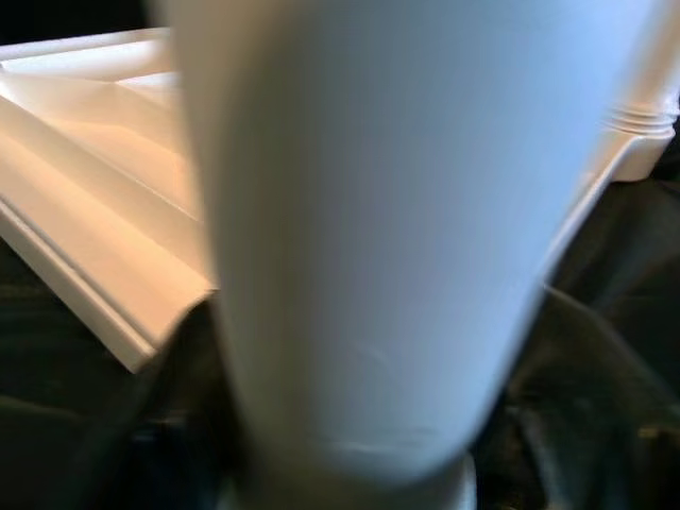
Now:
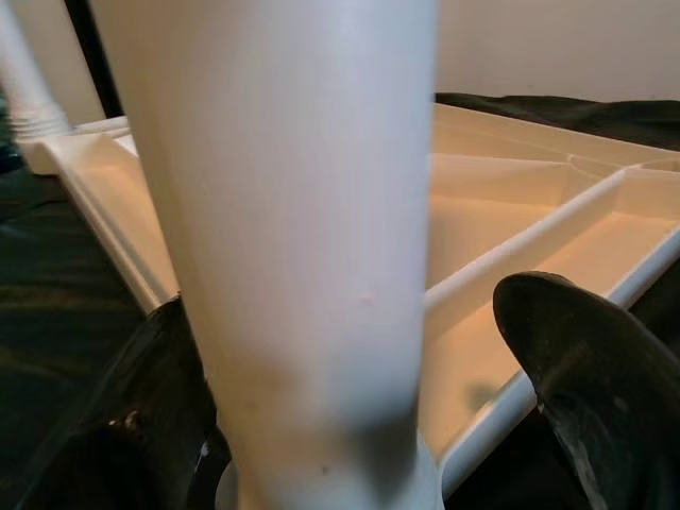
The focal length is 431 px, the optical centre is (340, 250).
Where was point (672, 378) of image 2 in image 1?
on the gripper
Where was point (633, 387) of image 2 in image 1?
on the gripper
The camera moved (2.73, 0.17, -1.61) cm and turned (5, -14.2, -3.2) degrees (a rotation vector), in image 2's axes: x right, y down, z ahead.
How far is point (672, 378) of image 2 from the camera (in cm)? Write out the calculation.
In image 1: it moves with the camera, so can't triangulate
Depth by eye ≈ 5.8 cm
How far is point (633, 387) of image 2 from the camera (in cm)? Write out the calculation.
In image 1: it moves with the camera, so can't triangulate
Depth by eye ≈ 6.1 cm
